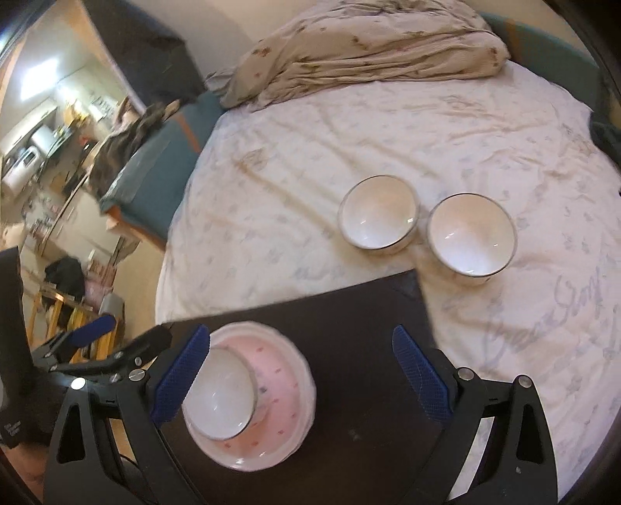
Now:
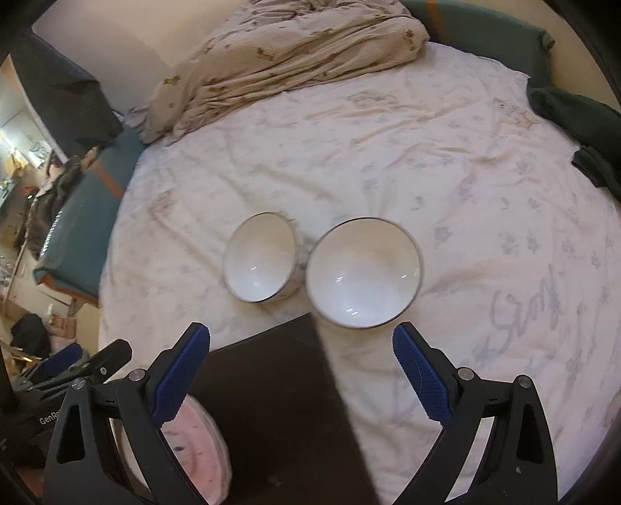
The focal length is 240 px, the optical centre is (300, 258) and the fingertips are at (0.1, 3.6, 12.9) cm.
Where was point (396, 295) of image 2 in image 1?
[488, 261]
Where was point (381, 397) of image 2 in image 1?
[473, 346]
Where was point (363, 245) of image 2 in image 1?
[471, 216]
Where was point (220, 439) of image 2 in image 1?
[310, 383]
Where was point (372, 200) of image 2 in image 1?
[470, 186]
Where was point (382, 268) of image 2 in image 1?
[479, 238]
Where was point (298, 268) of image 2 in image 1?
[416, 225]
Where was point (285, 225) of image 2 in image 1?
[406, 188]
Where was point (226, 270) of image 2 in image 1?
[342, 218]
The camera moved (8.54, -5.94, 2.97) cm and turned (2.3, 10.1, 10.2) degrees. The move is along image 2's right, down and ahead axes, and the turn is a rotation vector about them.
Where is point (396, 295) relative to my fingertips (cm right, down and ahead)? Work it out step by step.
In image 1: (488, 261)
Lens distortion: too large to triangulate
Estimated depth ≈ 22.6 cm
Right of the camera ≈ 9.7 cm
Down from the camera ≈ 3.7 cm
Offset = (right, down, depth) - fingertips = (9.7, 3.7, 22.6) - (0.1, 3.6, 12.9) = (9.6, 0.1, 9.7) cm
Between the fingers? no
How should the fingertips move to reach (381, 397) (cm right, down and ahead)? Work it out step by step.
In image 1: (473, 346)
Lens distortion: too large to triangulate
Estimated depth ≈ 18.9 cm
Right of the camera ≈ 7.6 cm
Down from the camera ≈ 13.0 cm
Offset = (right, down, depth) - fingertips = (7.6, 13.0, 18.9) - (0.1, 3.6, 12.9) = (7.5, 9.4, 6.0) cm
Between the fingers? no
